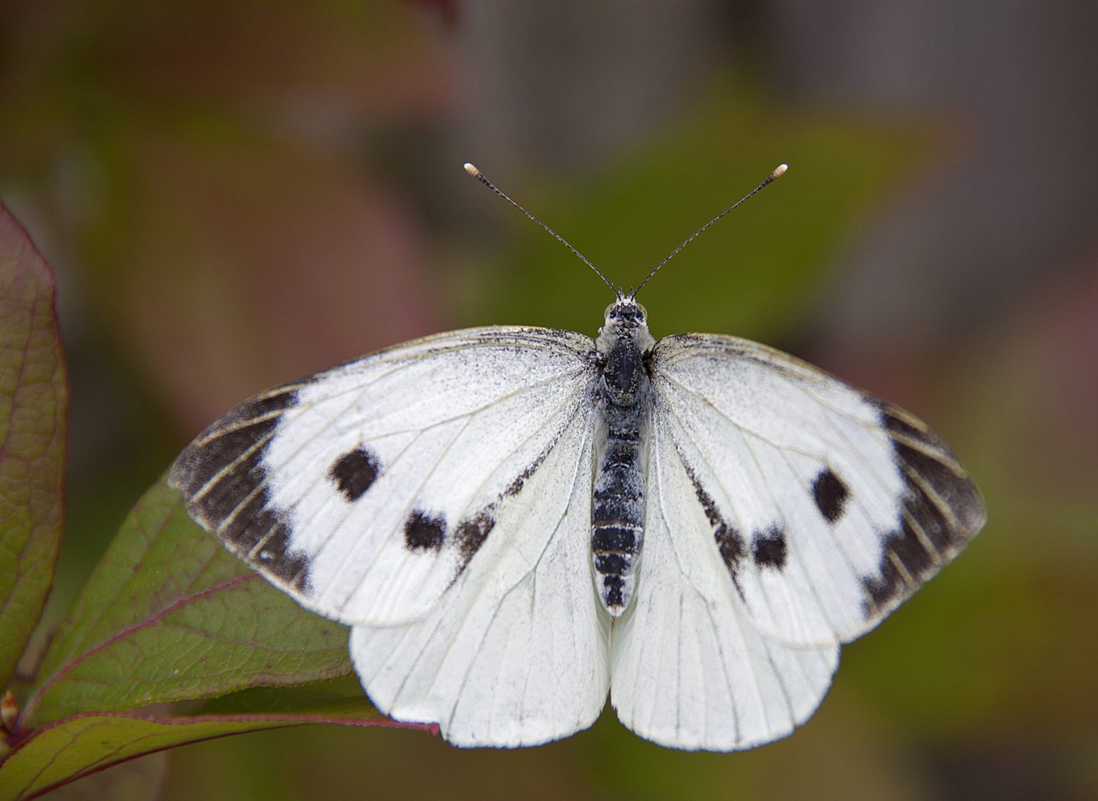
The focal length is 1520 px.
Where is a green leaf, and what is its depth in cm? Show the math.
Position in the image: (178, 624)
Opposite edges: (57, 635), (342, 627)
Size in pixels = √((342 - 57)² + (635 - 627)²) = 285 px
True size ≈ 2.1 cm
Depth = focal length × true size / size in pixels = 1520 × 2.1 / 285 = 11.2 cm
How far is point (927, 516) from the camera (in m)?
0.125
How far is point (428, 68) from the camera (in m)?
0.152
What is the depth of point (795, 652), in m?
0.125
